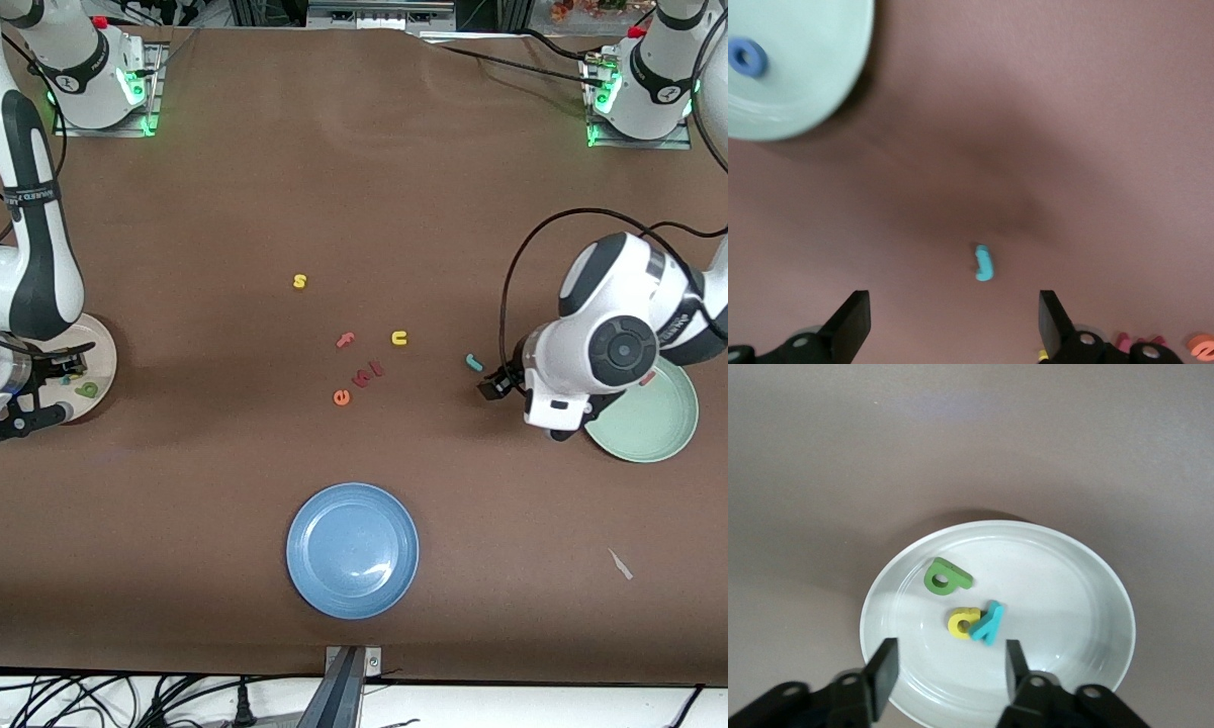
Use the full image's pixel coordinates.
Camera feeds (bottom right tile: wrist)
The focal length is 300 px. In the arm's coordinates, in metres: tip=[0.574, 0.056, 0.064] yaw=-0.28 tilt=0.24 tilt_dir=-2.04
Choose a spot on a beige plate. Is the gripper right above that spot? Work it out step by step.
Beige plate: pixel (1071, 590)
Going straight down, the gripper lands at: (961, 597)
Offset right in the image ≈ 0.080 m
Offset up in the image ≈ 0.007 m
Image right, in the arm's axes = (cos(yaw), sin(yaw)) = (cos(-0.28), sin(-0.28)) = (0.961, -0.276)
Image up, in the arm's axes = (-sin(yaw), cos(yaw)) = (0.276, 0.961)
Move = offset right × image right + offset up × image up = 0.080 × (0.961, -0.276) + 0.007 × (0.276, 0.961) = (0.079, -0.015) m
Goal = tip + move = (0.574, 0.056) + (0.079, -0.015) = (0.653, 0.041) m
Distance to move = √(0.079² + (-0.015)²) = 0.080 m
Lined up (within 0.02 m)? 0.080 ≥ 0.02, so no
